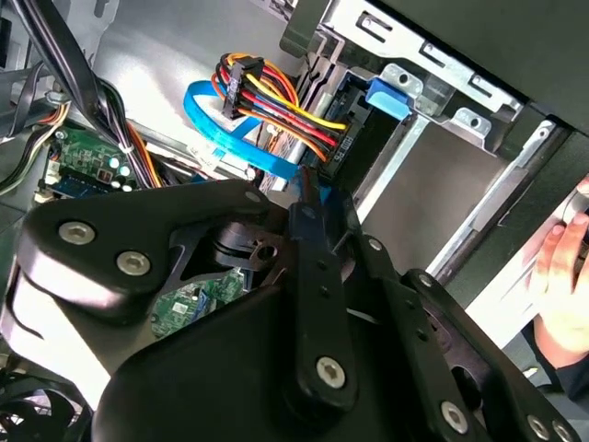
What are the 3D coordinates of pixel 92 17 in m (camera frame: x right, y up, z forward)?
(-0.114, 0.114, 0.205)

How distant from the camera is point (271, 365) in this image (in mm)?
72

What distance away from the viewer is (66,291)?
68 mm

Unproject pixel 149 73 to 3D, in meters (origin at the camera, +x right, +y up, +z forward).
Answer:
(-0.110, 0.110, 0.276)

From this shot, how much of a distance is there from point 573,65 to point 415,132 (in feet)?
0.182

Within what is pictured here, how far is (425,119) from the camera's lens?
0.486 ft

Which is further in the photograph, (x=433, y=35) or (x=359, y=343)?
(x=433, y=35)

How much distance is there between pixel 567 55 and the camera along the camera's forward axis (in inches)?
4.80

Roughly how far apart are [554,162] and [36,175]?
13.72 inches

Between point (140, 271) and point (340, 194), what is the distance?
0.095 meters

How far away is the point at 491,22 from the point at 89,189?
0.282 metres

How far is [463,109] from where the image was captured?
0.143 m

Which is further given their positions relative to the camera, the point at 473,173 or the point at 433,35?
the point at 473,173

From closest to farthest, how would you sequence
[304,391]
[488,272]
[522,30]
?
[304,391] → [522,30] → [488,272]

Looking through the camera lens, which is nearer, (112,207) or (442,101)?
(112,207)

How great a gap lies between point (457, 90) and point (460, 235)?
62 mm

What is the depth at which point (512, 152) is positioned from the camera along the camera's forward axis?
14.1cm

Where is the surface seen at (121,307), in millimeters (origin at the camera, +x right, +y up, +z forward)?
(-33, -17, 68)

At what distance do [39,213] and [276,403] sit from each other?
59 mm

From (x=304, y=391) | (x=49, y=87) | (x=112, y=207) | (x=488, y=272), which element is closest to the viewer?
(x=304, y=391)

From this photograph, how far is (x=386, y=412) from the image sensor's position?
7.3cm

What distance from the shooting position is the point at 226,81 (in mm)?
151

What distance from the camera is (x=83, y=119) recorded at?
10.99 inches
